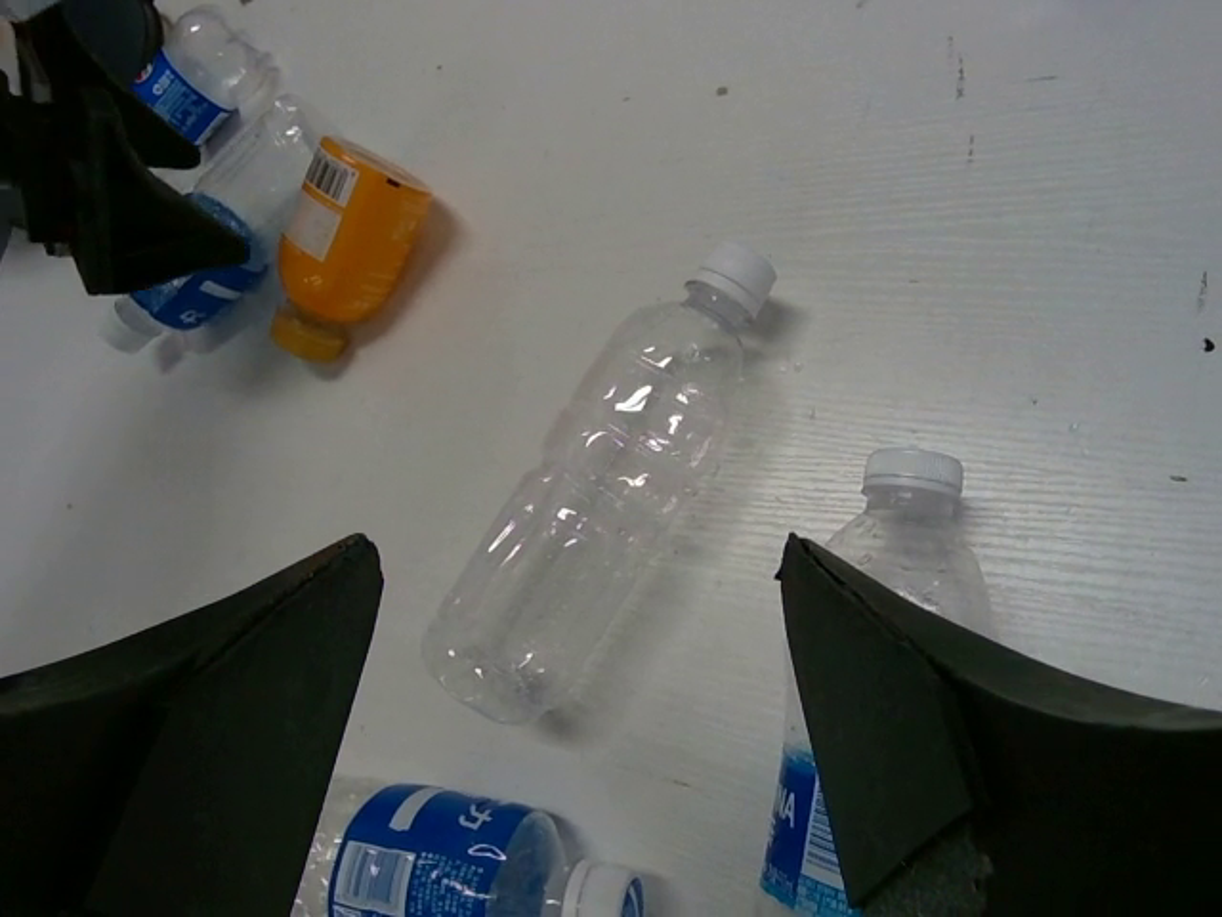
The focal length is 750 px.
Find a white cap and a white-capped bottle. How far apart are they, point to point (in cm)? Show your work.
White cap: pixel (919, 469), depth ≈ 24.4 cm
White-capped bottle: pixel (545, 583), depth ≈ 29.3 cm
Gap in the image plane ≈ 13.5 cm
Depth gap = 29.3 − 24.4 = 4.9 cm
Distance = √(gap in the image plane² + depth gap²) = √(13.5² + 4.9²) = 14.4 cm
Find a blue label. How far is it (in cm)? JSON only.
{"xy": [163, 86], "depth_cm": 52.5}
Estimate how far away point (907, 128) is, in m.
0.32
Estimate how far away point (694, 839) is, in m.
0.29
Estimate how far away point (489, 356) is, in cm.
39.8
